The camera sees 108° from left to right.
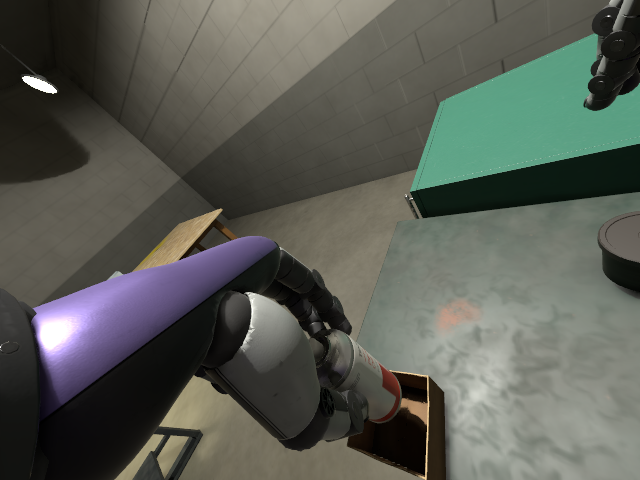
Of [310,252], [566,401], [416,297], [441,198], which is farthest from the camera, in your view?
[310,252]

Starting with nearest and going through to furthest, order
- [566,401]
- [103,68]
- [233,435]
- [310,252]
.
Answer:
[566,401] < [233,435] < [310,252] < [103,68]

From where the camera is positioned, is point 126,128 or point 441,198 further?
point 126,128

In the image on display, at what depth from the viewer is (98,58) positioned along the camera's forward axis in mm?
2969

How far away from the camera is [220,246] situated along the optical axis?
0.154m

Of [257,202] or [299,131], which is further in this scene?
[257,202]

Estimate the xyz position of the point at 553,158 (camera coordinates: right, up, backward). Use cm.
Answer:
(44.6, 15.6, -44.5)

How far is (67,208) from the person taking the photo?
348.5cm

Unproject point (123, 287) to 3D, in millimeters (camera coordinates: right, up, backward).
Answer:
(-75, -18, -89)

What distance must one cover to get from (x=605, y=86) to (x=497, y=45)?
1.714 m

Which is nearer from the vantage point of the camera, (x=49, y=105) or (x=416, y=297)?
(x=416, y=297)

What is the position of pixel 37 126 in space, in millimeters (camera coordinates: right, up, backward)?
(-4033, 1620, -3324)

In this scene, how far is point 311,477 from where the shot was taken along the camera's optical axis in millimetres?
1111

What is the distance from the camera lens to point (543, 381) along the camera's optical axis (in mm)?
319

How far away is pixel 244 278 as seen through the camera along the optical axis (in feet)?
0.465

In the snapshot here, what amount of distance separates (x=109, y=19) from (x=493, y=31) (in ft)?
11.740

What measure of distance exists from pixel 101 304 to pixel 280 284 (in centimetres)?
19.4

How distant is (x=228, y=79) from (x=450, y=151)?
2.603m

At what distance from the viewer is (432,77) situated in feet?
5.496

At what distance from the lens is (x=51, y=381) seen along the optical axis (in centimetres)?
6.1

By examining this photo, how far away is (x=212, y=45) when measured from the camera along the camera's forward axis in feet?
7.182

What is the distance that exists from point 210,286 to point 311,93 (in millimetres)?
2452

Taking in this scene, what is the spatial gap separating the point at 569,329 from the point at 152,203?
5.250m
